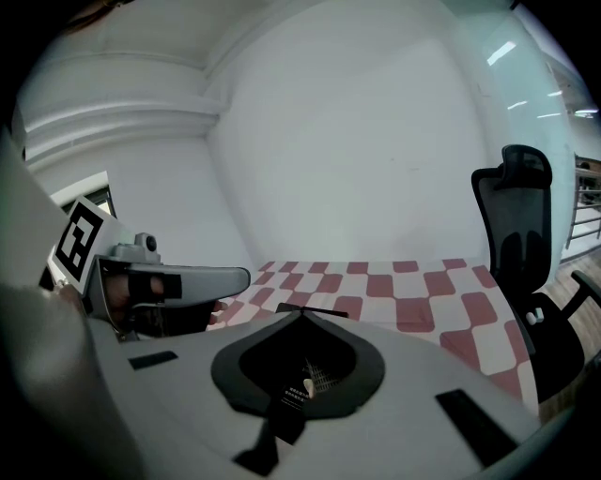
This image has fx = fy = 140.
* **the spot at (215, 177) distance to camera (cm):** 132
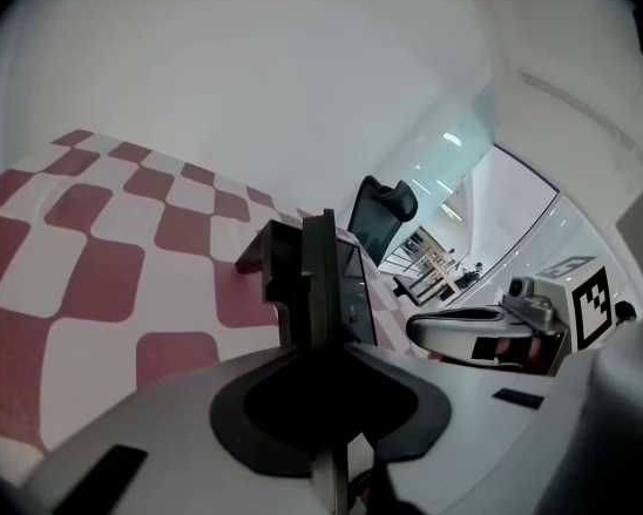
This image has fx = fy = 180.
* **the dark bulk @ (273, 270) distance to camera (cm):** 13
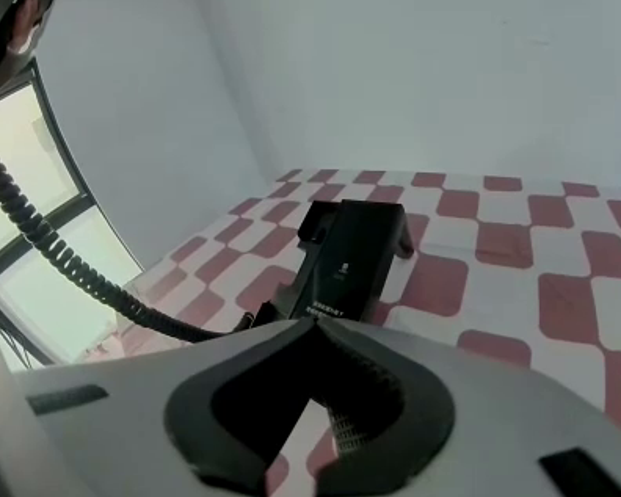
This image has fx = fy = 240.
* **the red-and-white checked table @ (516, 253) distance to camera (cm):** 24
